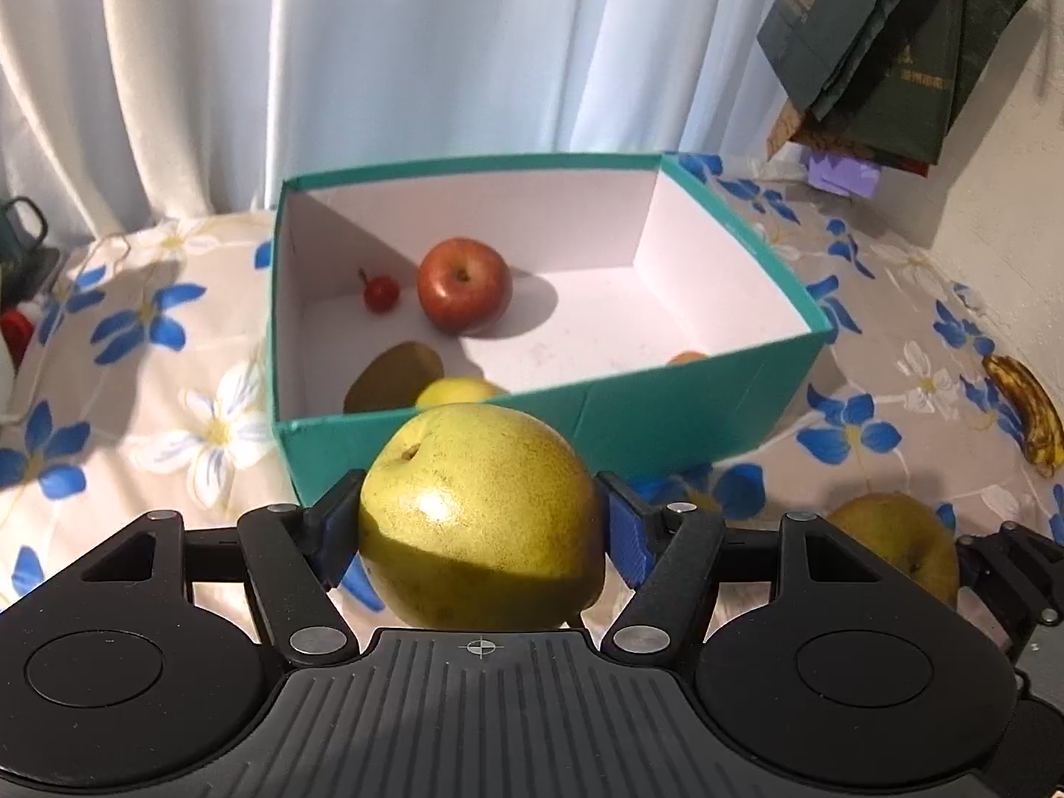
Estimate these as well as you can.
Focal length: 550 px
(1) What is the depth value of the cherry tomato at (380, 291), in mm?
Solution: 387 millimeters
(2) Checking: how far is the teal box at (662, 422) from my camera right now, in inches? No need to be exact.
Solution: 10 inches
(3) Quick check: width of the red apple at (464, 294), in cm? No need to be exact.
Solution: 6 centimeters
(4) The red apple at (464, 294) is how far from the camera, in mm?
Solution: 355 millimeters
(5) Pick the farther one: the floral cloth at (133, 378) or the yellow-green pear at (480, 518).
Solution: The floral cloth
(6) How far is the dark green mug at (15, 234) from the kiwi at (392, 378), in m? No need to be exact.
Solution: 0.44 meters
